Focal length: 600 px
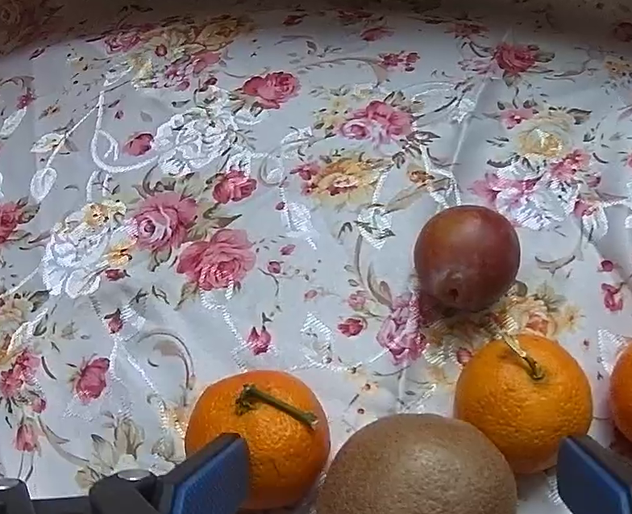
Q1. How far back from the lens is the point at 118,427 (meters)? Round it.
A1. 0.19 metres

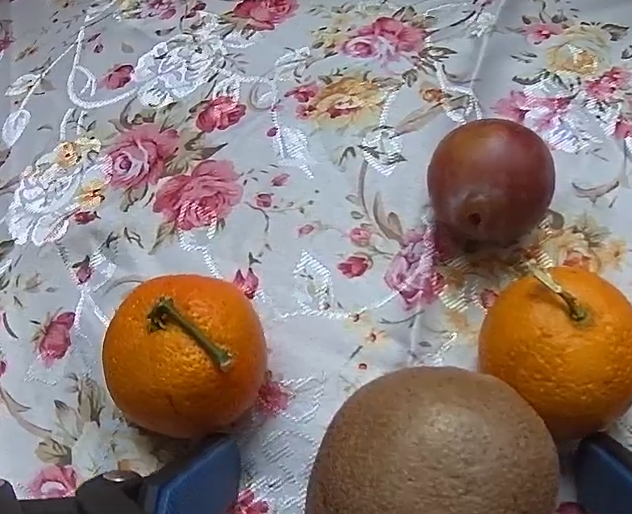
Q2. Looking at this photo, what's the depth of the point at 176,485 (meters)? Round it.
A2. 0.11 metres

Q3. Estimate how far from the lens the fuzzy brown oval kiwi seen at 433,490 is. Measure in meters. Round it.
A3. 0.10 metres

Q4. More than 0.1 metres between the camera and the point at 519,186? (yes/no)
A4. Yes

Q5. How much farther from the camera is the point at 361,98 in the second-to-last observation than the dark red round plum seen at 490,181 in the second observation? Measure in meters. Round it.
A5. 0.11 metres

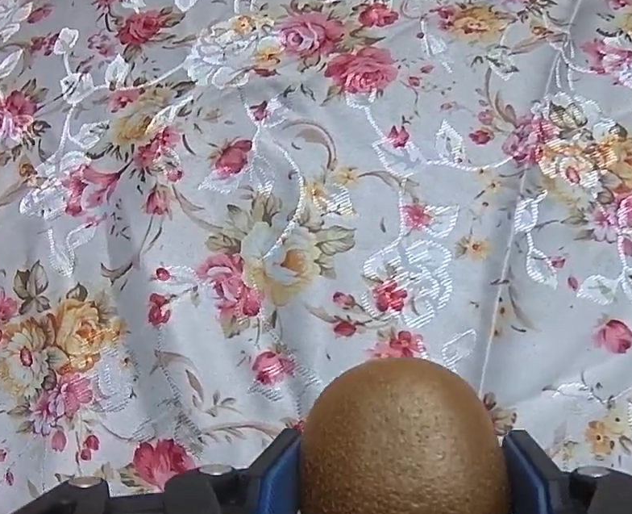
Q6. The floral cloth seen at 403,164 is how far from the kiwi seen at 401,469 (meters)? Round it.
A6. 0.13 metres

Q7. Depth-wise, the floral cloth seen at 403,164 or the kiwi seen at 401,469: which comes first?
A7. The kiwi

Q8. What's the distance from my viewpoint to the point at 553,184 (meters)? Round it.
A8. 0.21 metres

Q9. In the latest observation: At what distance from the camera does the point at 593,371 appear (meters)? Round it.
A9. 0.19 metres

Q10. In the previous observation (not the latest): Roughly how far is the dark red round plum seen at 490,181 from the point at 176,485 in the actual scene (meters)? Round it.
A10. 0.10 metres

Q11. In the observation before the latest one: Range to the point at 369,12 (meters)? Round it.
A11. 0.22 metres

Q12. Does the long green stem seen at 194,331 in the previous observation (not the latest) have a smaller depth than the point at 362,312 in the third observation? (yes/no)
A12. Yes

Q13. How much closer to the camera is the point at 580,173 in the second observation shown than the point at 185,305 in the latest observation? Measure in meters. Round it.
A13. 0.03 metres

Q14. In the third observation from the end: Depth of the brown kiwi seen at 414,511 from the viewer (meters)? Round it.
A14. 0.13 metres

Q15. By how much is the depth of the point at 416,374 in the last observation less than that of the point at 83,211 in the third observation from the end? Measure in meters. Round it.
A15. 0.11 metres

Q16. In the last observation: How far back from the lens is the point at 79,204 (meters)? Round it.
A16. 0.22 metres

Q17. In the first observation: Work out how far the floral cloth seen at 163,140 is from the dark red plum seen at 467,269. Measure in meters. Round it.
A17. 0.14 metres

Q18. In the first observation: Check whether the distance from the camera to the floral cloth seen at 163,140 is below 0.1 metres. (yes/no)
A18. No

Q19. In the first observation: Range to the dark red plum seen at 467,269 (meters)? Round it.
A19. 0.18 metres

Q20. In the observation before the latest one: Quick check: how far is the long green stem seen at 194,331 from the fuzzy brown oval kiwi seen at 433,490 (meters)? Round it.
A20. 0.07 metres

